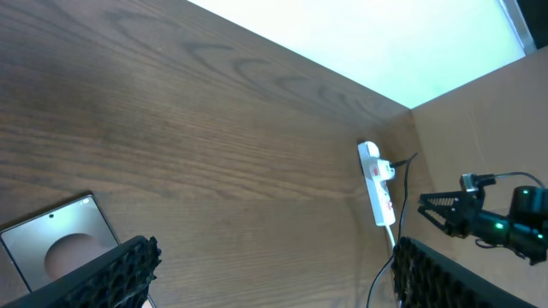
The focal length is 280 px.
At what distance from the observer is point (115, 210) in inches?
12.19

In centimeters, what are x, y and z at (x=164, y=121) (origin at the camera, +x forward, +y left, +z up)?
(38.4, 15.5, 4.5)

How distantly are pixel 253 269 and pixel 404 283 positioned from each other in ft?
1.133

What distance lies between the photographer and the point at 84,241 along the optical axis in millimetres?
278

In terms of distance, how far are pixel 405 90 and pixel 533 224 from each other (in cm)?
56.3

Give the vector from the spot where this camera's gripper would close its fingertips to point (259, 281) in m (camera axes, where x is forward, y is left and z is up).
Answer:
(0.307, 0.024, -0.151)

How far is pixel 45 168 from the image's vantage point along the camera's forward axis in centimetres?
28.0

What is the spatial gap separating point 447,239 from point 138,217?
0.957 metres

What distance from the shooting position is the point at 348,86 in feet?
2.611

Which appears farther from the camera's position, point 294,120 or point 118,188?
point 294,120

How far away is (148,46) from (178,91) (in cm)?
7.6

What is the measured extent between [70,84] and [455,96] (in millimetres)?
1081

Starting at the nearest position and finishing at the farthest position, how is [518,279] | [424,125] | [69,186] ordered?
[69,186] < [518,279] < [424,125]

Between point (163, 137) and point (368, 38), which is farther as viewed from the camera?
point (368, 38)

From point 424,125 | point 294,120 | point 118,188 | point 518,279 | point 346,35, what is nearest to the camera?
point 118,188

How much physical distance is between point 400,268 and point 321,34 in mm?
617

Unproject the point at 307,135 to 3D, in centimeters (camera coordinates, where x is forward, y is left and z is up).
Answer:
(59.4, -6.6, 4.1)

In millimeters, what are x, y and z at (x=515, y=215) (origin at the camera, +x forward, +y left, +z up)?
(509, -442, -112)

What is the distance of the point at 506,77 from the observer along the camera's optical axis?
85.3 cm

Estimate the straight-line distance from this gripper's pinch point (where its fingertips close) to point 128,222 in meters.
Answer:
0.280

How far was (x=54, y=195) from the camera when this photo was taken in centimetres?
27.8

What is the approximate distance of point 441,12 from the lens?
2.008 ft

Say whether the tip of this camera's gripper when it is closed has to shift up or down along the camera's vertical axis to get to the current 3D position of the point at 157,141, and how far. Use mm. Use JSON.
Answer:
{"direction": "up", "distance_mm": 51}

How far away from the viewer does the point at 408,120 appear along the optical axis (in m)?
1.032

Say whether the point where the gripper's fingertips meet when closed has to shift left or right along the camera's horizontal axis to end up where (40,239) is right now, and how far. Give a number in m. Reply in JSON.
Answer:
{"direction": "left", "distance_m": 0.219}

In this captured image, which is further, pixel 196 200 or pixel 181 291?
pixel 196 200

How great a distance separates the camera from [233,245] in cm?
39.4
